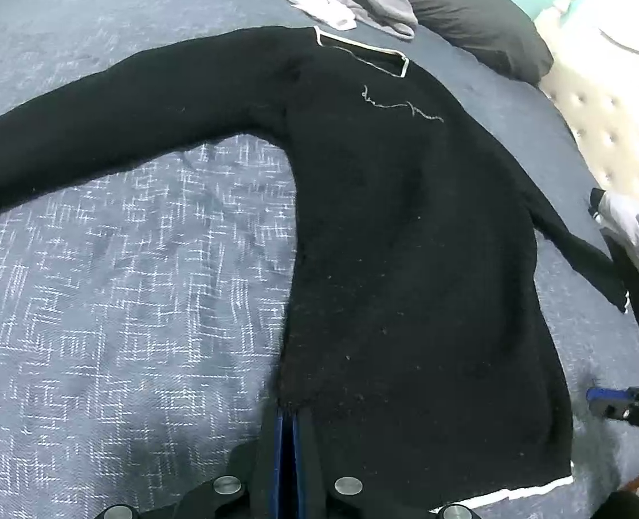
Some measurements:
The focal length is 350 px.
Prompt: camera to the spot at (x=201, y=476) distance pls
[A] 3.0 centimeters
[B] 14.3 centimeters
[C] 6.6 centimeters
[D] 31.0 centimeters
Response: B

Prompt: In this picture, how far from the camera is the spot at (x=224, y=361)?
[A] 4.1 centimeters
[B] 18.1 centimeters
[C] 8.6 centimeters
[D] 37.9 centimeters
Response: B

Prompt: So how far is the spot at (x=224, y=361) from the spot at (x=519, y=250)?
[A] 17.1 centimeters
[B] 30.8 centimeters
[C] 9.5 centimeters
Response: B

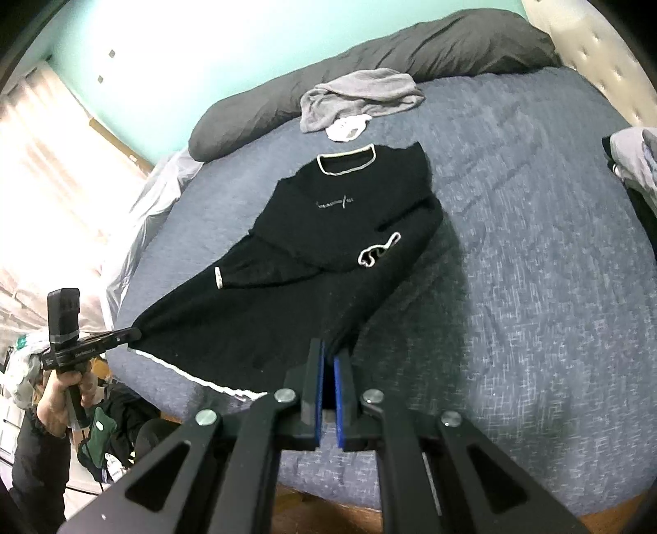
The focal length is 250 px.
Prompt: camera to the spot at (x=382, y=424) distance pls
[A] 4.2 centimeters
[B] 10.2 centimeters
[C] 6.5 centimeters
[D] 2.7 centimeters
Response: C

Prompt: In this picture, how far from the camera is the spot at (x=162, y=107)?
[A] 65.5 centimeters
[B] 190.0 centimeters
[C] 111.6 centimeters
Response: C

Prompt: So how far is the spot at (x=488, y=424) from the spot at (x=178, y=201)?
[A] 36.7 centimeters
[B] 145.8 centimeters
[C] 73.1 centimeters
[D] 290.7 centimeters
Response: B

